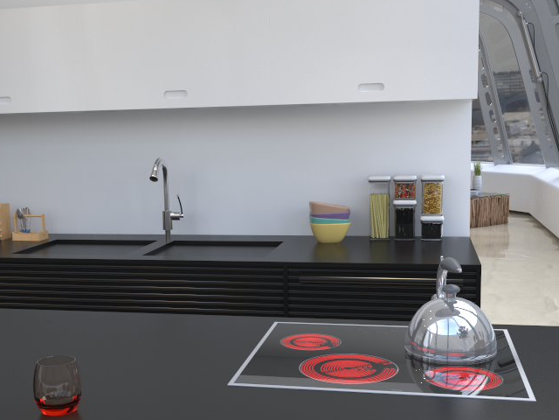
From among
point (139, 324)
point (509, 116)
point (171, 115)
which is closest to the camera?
point (139, 324)

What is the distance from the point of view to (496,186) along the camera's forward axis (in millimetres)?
12672

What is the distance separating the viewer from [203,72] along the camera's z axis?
3.71m

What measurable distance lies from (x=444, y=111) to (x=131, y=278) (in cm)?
173

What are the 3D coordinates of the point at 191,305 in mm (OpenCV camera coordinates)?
(-384, 418, 3362)

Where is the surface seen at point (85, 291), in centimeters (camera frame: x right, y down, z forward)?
(-88, 37, 344)

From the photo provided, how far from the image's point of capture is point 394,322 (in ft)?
7.27

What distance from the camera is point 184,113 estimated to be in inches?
162

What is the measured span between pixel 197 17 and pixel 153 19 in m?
0.22

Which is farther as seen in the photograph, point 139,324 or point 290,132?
point 290,132

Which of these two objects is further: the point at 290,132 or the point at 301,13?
the point at 290,132

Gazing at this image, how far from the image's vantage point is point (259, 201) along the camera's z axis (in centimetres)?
408

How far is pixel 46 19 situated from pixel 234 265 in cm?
161

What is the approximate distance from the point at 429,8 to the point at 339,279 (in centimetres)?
128

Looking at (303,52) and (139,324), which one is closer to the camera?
(139,324)

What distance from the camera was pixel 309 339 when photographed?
204 centimetres

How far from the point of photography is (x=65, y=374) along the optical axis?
1.50 m

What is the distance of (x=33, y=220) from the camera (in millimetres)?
4332

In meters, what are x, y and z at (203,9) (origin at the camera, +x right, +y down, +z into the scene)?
(-0.36, -0.94, 3.68)

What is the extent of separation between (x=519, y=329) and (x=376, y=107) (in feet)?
6.54

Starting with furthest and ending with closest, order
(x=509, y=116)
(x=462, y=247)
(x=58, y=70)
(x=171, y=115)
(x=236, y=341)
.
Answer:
(x=509, y=116) > (x=171, y=115) > (x=58, y=70) > (x=462, y=247) > (x=236, y=341)

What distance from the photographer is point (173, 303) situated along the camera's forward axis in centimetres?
337

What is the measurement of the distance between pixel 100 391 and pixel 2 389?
0.22m
